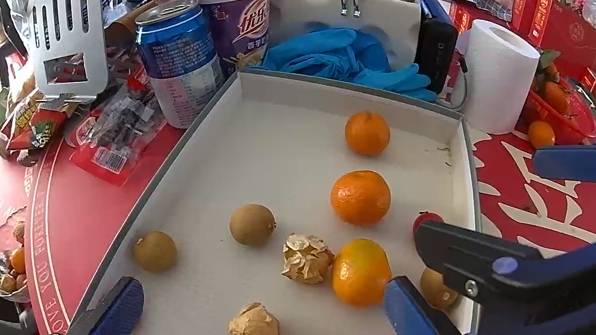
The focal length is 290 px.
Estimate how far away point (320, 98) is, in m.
0.240
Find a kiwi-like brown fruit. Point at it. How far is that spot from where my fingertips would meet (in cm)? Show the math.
Where the fingertips would meet: at (262, 272), depth ~ 13.1 cm
Kiwi-like brown fruit: at (253, 223), depth ~ 16.6 cm
Forward = object depth - fingertip depth = 16.6 - 13.1 = 3.5 cm
Right of the fingertips ~ -0.6 cm
Down from the fingertips ~ -2.0 cm
Distance = sqrt(forward**2 + right**2 + down**2) = sqrt(3.5**2 + (-0.6)**2 + (-2.0)**2) = 4.1 cm
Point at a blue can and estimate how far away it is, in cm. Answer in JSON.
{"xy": [175, 41], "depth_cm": 18.5}
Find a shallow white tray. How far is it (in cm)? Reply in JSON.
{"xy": [268, 142], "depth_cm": 23.3}
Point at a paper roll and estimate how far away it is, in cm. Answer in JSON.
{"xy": [487, 111], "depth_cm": 21.0}
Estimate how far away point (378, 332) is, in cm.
14.2
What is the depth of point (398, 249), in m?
0.169
